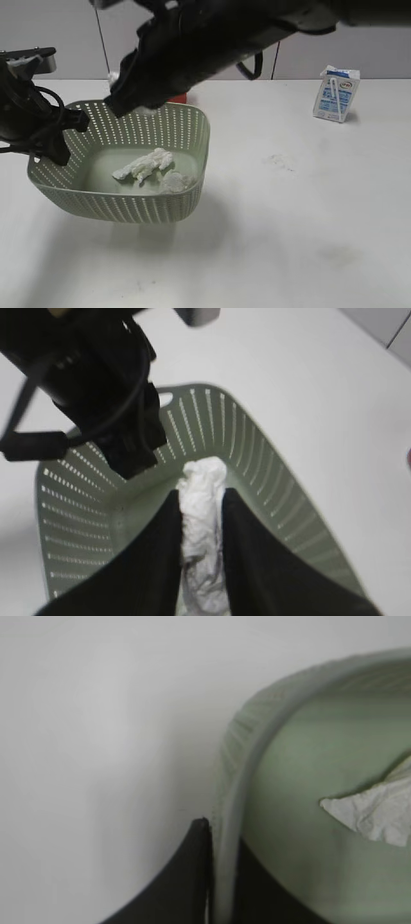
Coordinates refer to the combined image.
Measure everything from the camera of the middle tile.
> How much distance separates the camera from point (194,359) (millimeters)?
421 millimeters
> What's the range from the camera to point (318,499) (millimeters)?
323 millimeters
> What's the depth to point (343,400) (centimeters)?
37.1 centimeters
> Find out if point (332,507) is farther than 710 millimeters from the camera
nope
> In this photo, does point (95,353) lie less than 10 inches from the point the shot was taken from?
yep
